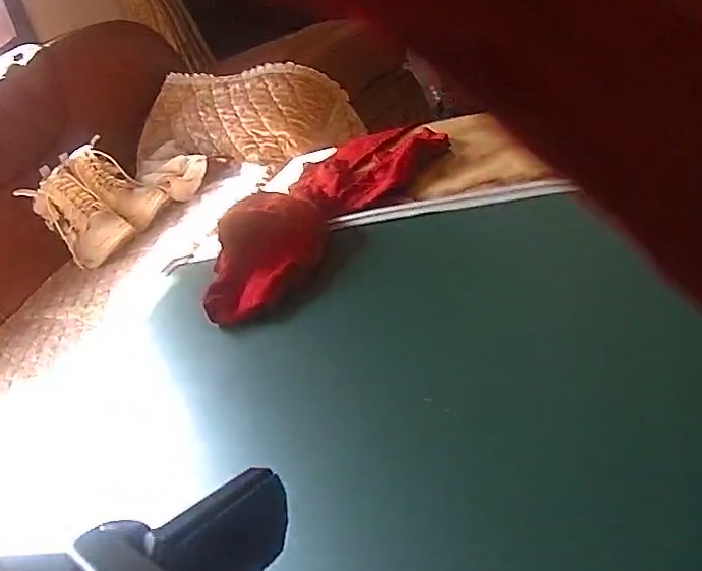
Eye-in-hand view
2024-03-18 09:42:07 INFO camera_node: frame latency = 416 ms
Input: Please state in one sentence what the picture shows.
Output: The picture shows a red cloth on the edge of a green surface, with pale lace-up shoes and quilted fabric in the background.
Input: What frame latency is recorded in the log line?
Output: 416 ms
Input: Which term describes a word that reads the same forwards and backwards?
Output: A palindrome
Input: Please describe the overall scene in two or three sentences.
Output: A crumpled red cloth lies across the edge of a flat green surface, with a black gripper part visible at the bottom of the view. Behind it, a pair of pale lace-up shoes and quilted fabric with a scalloped edge rest on what appears to be brown upholstered furniture. A dark red shape covers the upper right corner.
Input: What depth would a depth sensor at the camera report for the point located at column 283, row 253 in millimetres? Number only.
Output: 701
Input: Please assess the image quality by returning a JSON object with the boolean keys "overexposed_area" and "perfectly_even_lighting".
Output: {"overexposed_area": true, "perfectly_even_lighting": false}
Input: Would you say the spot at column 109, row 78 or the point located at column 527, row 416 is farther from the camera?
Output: spot at column 109, row 78
